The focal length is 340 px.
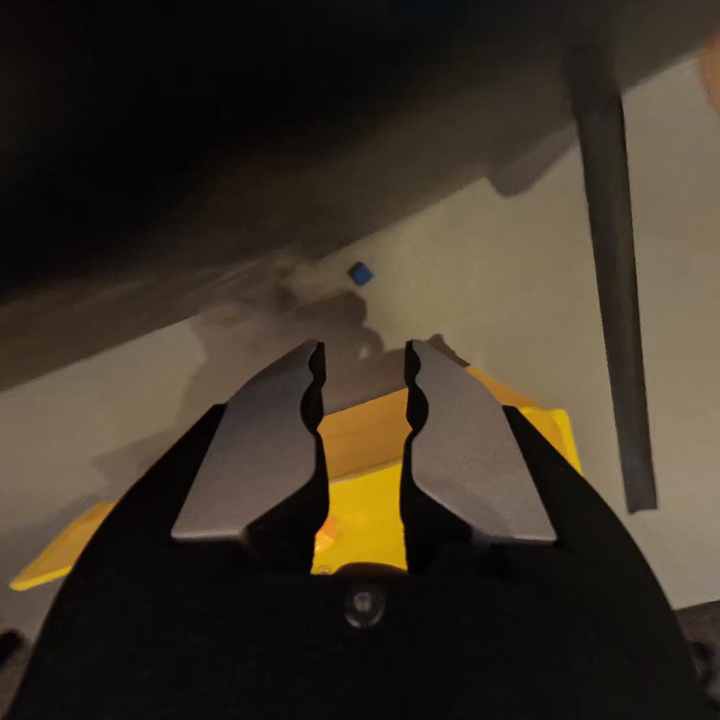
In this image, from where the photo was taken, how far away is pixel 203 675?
4.1 centimetres

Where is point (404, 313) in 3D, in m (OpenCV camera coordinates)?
(0.031, -0.030, 0.226)

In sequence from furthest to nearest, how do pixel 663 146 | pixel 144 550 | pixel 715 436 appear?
pixel 715 436 > pixel 663 146 > pixel 144 550

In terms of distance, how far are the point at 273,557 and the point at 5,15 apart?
0.213 feet

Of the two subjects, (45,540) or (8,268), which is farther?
(45,540)

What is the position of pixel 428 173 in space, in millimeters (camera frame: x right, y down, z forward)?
(23, -62, 114)

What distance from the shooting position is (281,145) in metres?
0.035

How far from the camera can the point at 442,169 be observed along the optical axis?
115 mm

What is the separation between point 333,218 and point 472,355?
16.7 centimetres

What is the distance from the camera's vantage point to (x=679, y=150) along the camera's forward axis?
0.194 metres

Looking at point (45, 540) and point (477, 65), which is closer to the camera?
point (477, 65)

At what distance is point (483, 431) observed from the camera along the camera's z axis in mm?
83

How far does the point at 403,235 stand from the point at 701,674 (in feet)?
7.439

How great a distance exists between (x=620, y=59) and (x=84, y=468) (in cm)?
36.7

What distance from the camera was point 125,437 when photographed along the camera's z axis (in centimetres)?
25.9

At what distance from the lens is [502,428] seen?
0.084 meters

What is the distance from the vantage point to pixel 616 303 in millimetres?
221

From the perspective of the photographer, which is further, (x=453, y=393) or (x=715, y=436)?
(x=715, y=436)

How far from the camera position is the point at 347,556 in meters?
0.290

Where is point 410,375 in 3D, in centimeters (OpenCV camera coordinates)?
(1.9, 0.6, 12.5)

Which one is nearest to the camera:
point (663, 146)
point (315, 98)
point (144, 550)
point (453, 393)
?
point (315, 98)

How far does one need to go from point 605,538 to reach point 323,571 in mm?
289
